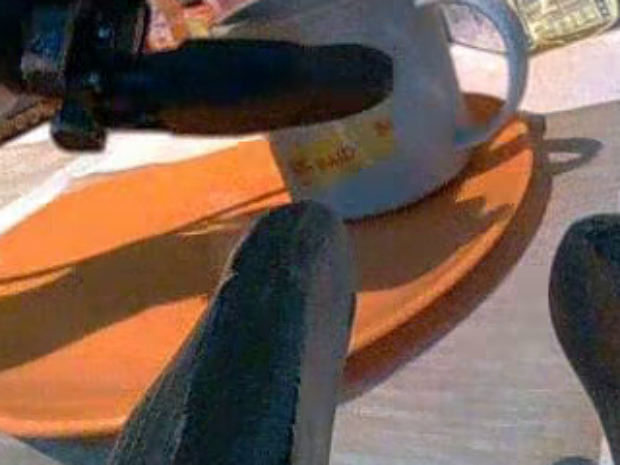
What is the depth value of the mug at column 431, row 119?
Roughly 24.9 cm.
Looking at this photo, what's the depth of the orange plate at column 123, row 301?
Estimated at 26.5 cm.
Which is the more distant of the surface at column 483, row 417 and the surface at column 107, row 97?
the surface at column 107, row 97
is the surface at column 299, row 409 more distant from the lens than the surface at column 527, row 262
Nope
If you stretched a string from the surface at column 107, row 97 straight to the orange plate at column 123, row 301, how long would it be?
Just about 9.2 cm.
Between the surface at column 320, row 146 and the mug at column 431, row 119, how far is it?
3.7 cm
